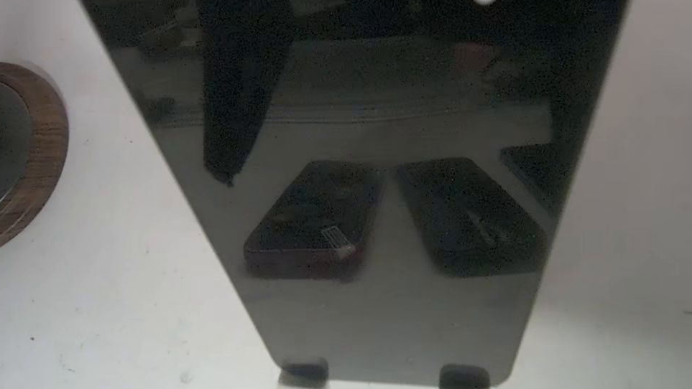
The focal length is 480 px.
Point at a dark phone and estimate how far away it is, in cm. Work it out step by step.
Position in the image: (305, 240)
Edges: (270, 210), (367, 234)
Size in pixels = √((367 - 270)² + (234 - 210)²) = 100 px
Real size ≈ 2.0 cm
Depth = focal length × real size / size in pixels = 480 × 2.0 / 100 = 9.6 cm
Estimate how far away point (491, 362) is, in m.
0.134
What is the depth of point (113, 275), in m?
0.217
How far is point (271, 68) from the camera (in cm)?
7.1
